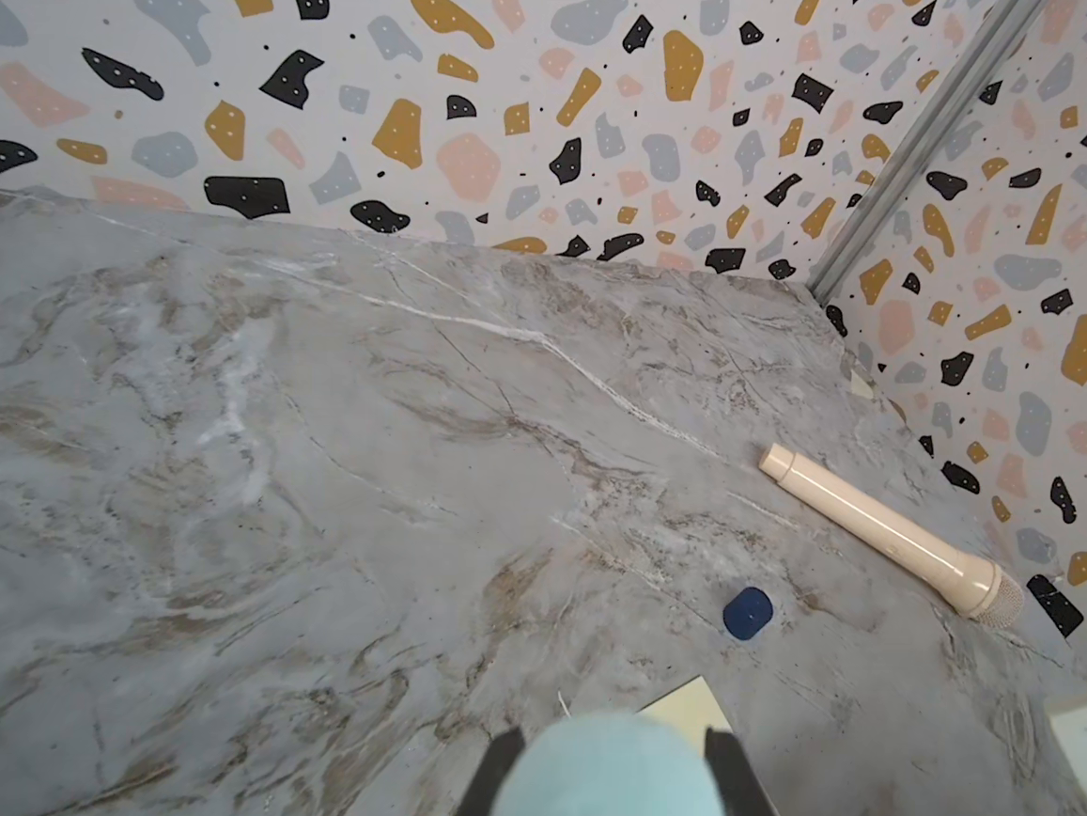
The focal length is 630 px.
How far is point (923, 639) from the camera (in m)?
0.50
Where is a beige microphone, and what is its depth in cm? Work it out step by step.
Position in the image: (888, 530)
Edge pixels: (758, 465), (1020, 613)
Size in the image = sqrt((1020 - 758)^2 + (613 - 465)^2) = 301 px
Physical size ≈ 23.8 cm
Depth = focal length * physical size / size in the image = 630 * 23.8 / 301 = 49.8 cm
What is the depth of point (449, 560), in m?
0.38
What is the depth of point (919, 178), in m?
0.75
